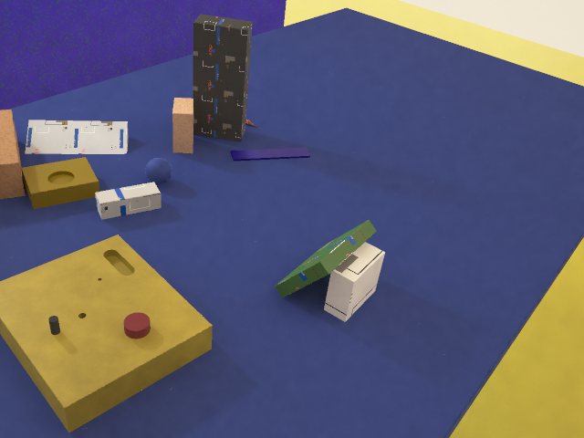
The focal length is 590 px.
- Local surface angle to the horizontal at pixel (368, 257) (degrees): 0
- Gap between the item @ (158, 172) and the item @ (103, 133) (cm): 8
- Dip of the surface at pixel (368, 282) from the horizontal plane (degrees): 90
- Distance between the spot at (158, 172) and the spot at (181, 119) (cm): 12
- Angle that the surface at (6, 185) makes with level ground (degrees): 90
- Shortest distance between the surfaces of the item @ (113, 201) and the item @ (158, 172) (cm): 2
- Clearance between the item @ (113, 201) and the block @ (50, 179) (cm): 3
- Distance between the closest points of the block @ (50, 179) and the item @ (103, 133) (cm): 5
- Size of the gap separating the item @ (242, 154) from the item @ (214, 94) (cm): 3
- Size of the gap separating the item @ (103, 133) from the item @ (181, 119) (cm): 7
